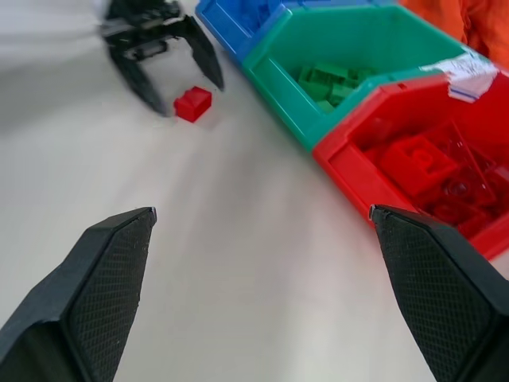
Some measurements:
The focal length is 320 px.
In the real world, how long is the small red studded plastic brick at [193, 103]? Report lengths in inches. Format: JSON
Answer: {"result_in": 1.3}
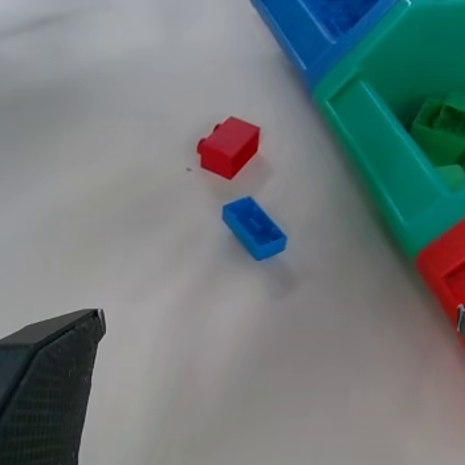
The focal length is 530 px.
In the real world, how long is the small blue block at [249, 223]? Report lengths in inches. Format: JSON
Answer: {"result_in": 1.2}
